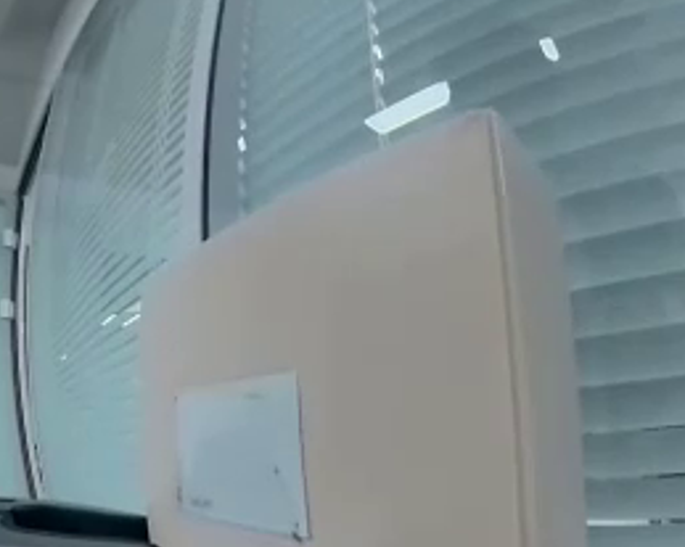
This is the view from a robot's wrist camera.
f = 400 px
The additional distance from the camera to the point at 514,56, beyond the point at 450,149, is 97 millimetres.
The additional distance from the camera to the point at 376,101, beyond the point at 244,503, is 140 millimetres.
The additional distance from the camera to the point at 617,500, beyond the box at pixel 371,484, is 26 millimetres.
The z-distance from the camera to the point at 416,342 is 93 millimetres.
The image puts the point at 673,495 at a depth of 104 millimetres.
